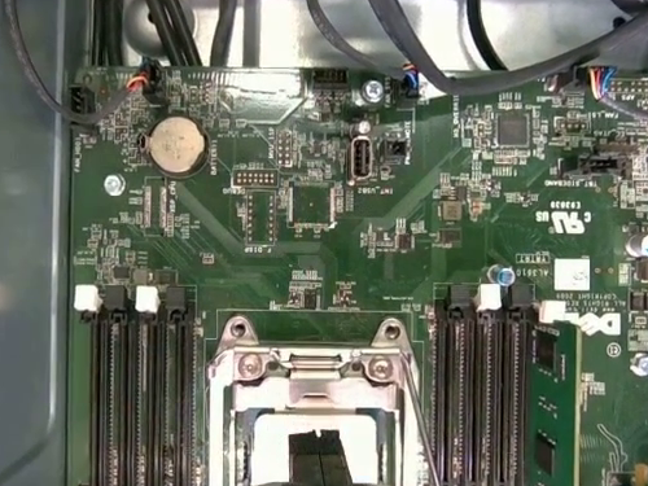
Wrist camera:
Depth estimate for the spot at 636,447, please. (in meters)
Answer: 0.196 meters
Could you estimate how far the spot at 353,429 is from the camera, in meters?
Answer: 0.180 meters
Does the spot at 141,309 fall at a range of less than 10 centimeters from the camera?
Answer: No
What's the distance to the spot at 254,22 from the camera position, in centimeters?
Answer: 20.2 centimeters
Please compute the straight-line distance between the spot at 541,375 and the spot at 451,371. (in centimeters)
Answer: 2.9 centimeters
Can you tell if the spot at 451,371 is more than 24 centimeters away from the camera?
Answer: No
